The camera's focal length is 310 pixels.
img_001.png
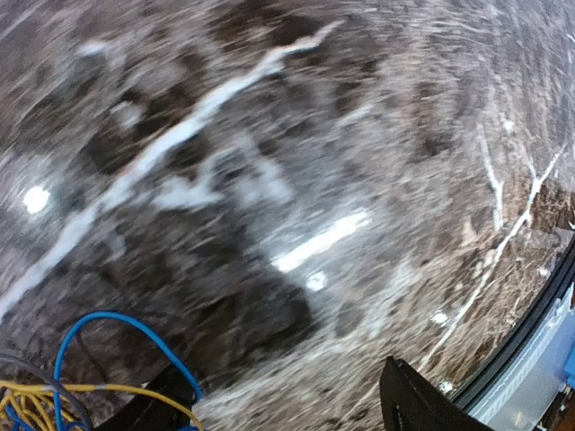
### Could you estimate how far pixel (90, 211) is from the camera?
Its depth is about 8.1 centimetres.

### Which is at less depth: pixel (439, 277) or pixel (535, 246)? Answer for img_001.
It looks like pixel (439, 277) is nearer.

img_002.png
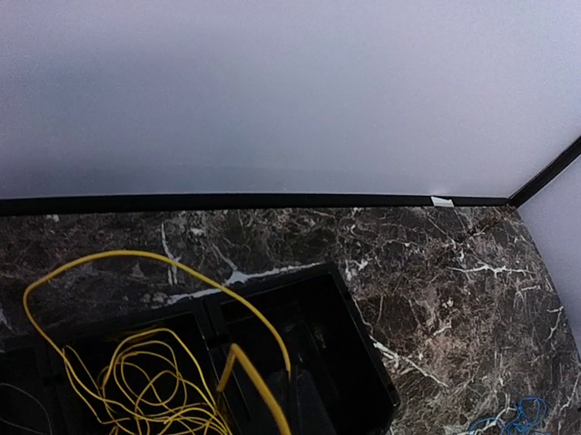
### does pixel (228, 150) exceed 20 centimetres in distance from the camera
yes

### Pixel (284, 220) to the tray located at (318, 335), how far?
About 14.6 centimetres, straight-line.

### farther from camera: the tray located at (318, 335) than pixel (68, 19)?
yes

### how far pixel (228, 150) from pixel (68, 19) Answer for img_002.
Somewhere around 21.1 centimetres.

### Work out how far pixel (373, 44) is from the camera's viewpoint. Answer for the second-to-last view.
That's 10.7 centimetres.

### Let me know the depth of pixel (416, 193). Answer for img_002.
Its depth is about 53.0 centimetres.

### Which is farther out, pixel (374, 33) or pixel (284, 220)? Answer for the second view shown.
The farther one is pixel (284, 220).

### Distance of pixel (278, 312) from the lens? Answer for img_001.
I'd estimate 10.9 centimetres.

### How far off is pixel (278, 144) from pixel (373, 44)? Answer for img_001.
Just about 6.0 centimetres.

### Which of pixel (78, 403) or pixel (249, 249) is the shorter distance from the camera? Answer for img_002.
Pixel (78, 403).

